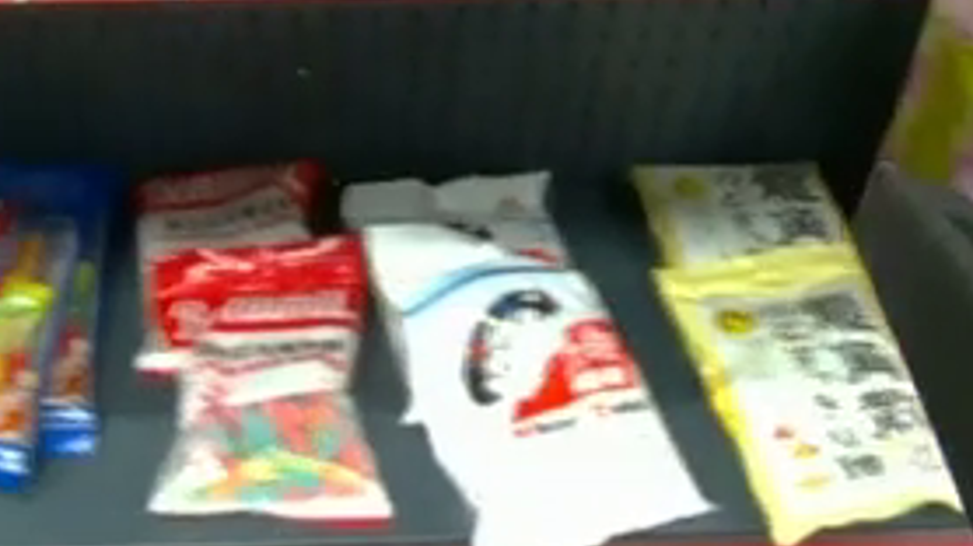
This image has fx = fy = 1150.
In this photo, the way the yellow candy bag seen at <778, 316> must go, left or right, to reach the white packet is left.
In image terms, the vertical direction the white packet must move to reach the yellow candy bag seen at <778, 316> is up.
